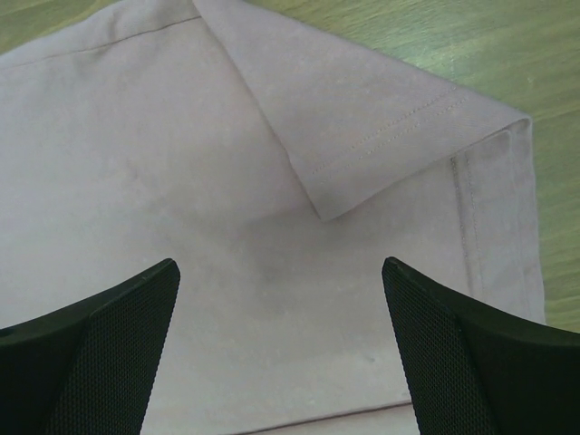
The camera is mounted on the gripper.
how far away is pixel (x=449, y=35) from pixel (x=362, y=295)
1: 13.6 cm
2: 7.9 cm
1
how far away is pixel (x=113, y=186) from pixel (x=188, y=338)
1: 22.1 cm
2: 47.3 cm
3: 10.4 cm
3
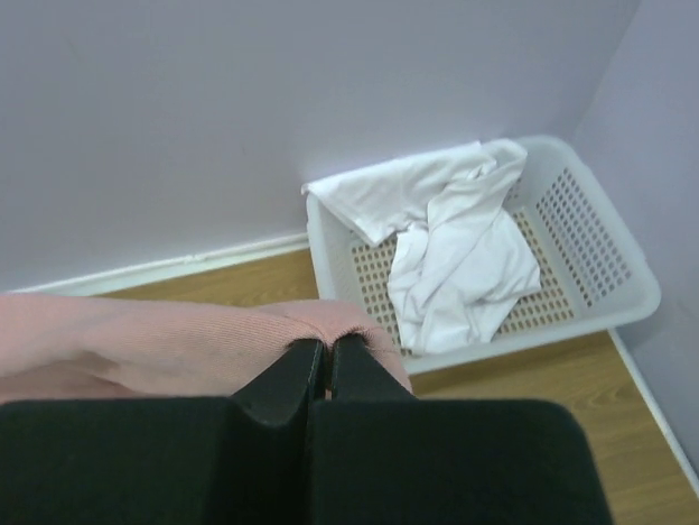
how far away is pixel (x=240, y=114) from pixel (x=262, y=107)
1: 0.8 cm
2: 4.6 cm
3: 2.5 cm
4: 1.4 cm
3
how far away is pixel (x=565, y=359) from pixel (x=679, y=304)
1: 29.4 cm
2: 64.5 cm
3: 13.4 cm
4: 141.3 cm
3
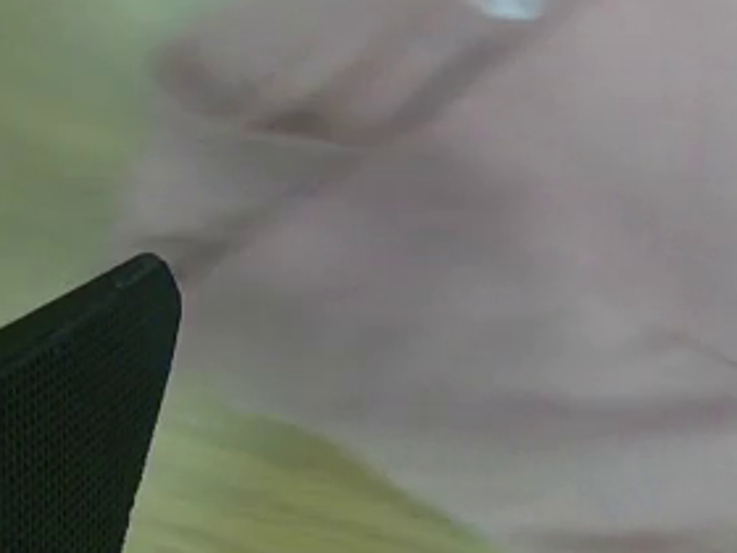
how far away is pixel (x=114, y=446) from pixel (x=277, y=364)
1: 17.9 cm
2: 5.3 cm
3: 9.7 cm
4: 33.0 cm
3
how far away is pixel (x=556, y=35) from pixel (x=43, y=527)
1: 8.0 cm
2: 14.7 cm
2
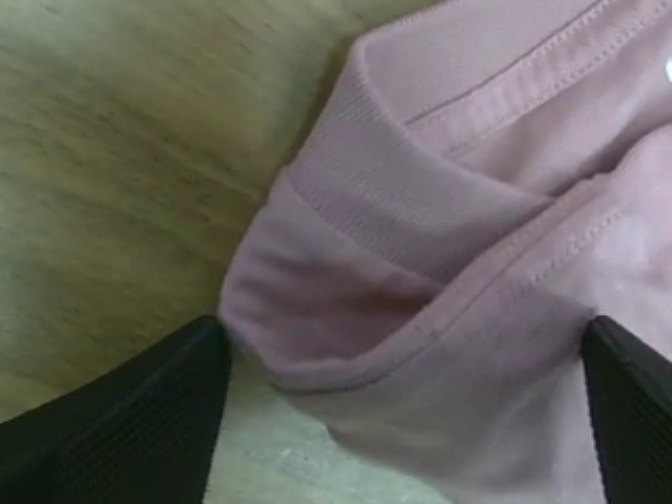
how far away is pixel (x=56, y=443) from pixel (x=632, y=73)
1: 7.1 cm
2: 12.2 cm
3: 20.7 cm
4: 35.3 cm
2
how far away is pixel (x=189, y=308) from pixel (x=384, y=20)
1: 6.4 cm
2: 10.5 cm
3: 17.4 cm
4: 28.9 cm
1
